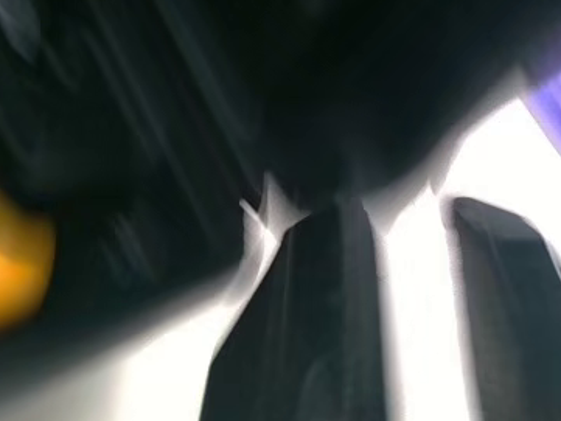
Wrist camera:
The image puts pixel (536, 267) at a depth of 2.7 in.
Pixel (143, 93) is at a depth of 4.4 in.
The range from the camera to pixel (233, 163) is 4.3 in.
From the lens, pixel (181, 84) is about 4.4 in away.
